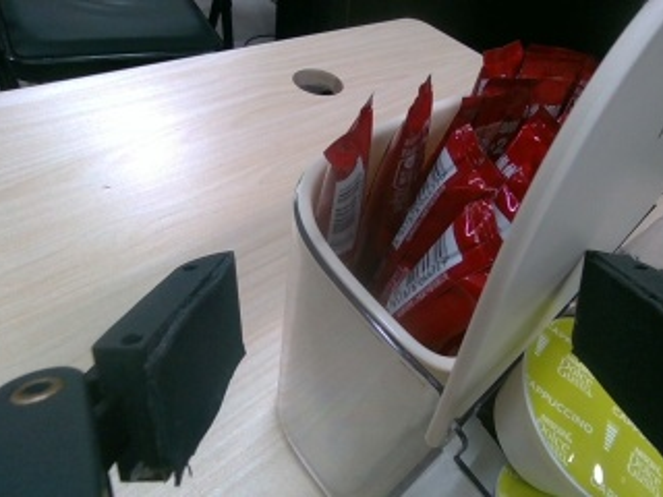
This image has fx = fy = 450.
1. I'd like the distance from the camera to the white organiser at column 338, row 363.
Estimated at 0.127 meters.
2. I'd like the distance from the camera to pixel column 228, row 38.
Estimated at 1.012 meters.
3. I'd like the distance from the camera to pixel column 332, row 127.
Estimated at 0.392 meters.
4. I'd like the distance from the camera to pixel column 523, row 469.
Estimated at 0.124 meters.
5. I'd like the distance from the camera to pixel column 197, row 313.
Estimated at 0.078 meters.
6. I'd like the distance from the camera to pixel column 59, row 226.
Estimated at 0.275 meters.
